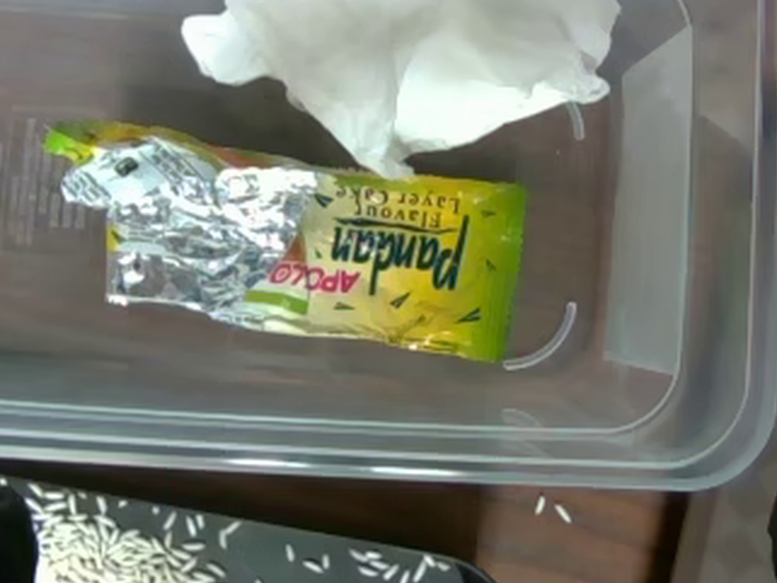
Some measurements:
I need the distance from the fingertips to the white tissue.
Estimated at 13.9 centimeters.
